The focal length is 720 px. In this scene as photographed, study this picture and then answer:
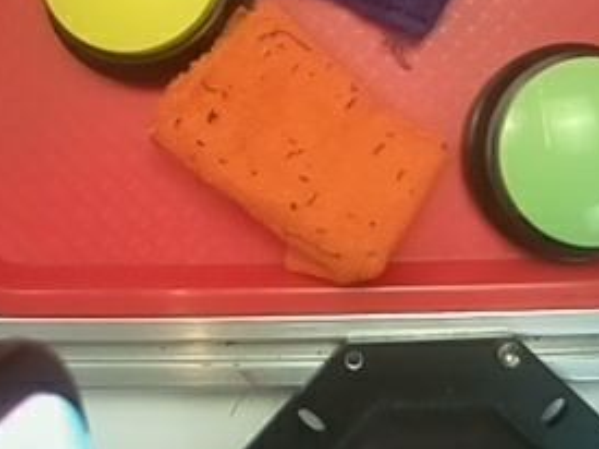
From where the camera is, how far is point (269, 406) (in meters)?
0.302

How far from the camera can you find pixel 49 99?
0.987 feet

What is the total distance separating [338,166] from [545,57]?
0.090 m

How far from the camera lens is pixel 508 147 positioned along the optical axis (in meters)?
0.257

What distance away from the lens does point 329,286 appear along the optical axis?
289mm

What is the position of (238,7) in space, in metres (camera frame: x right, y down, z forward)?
(-0.025, -0.084, 0.277)

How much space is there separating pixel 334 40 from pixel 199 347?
0.136 metres

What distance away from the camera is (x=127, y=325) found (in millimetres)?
303

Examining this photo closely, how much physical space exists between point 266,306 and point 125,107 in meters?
0.099

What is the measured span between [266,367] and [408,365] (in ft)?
0.192

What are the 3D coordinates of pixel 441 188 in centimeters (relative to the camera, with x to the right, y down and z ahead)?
(5.7, -1.4, 28.9)

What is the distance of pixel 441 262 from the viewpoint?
29.1cm

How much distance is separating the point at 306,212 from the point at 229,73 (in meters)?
0.060

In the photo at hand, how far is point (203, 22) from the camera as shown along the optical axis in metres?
0.272

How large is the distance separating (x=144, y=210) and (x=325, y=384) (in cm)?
10.0

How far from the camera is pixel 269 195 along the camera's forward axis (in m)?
0.270

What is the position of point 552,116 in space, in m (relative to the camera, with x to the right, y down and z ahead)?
(0.092, -0.038, 0.253)

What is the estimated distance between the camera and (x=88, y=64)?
0.295m
